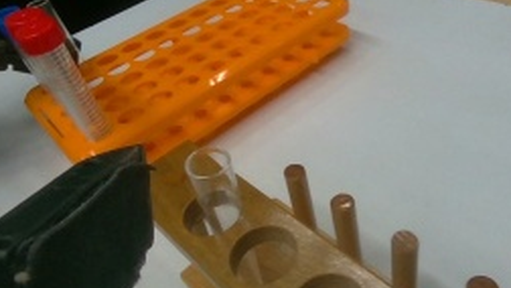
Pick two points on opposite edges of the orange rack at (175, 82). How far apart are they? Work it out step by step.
True size ≈ 23.7 cm
Edges: (59, 143), (346, 0)
Size in the image = √((346 - 59)² + (143 - 0)²) = 321 px
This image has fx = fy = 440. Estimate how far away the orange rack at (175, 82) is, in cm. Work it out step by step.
Depth = focal length × true size / size in the image = 440 × 23.7 / 321 = 32.5 cm
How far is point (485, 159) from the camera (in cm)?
27.5
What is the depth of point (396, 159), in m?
0.286
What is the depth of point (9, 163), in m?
0.348
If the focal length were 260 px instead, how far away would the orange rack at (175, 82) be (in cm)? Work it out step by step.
Depth = focal length × true size / size in the image = 260 × 23.7 / 321 = 19.2 cm
